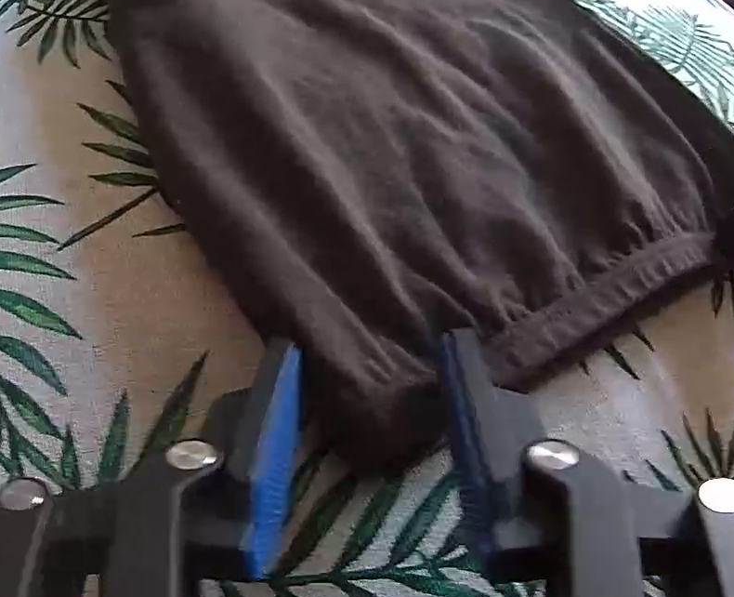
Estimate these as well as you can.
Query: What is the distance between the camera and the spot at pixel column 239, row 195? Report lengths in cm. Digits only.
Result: 14.7
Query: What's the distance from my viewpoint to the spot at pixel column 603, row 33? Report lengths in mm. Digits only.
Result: 223
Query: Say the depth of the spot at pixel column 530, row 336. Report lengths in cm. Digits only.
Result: 14.2
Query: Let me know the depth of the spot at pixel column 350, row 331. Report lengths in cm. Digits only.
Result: 13.5
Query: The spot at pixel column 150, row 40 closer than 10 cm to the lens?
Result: no
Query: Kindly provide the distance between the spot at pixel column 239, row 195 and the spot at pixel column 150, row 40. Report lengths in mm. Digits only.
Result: 73
